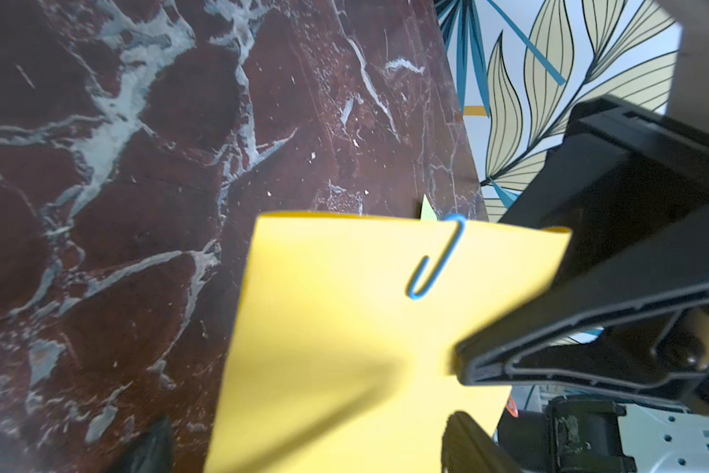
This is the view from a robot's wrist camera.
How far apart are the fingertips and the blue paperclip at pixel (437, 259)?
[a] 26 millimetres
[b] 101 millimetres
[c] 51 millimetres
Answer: c
